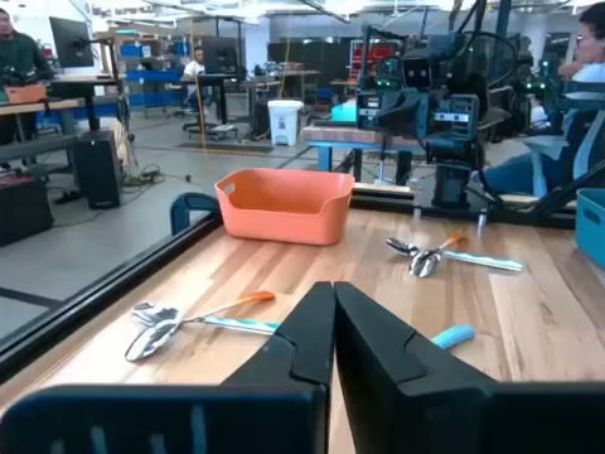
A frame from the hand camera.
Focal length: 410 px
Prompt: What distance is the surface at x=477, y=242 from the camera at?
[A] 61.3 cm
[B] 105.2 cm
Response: [A] 61.3 cm

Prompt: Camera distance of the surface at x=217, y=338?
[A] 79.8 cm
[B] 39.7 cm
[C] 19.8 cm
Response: [B] 39.7 cm

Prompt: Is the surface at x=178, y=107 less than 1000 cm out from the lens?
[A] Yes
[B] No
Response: [A] Yes

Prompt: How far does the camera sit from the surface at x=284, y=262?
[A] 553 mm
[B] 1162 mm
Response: [A] 553 mm

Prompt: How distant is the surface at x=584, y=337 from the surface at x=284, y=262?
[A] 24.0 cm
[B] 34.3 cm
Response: [B] 34.3 cm

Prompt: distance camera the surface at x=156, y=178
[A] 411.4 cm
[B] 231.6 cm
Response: [A] 411.4 cm

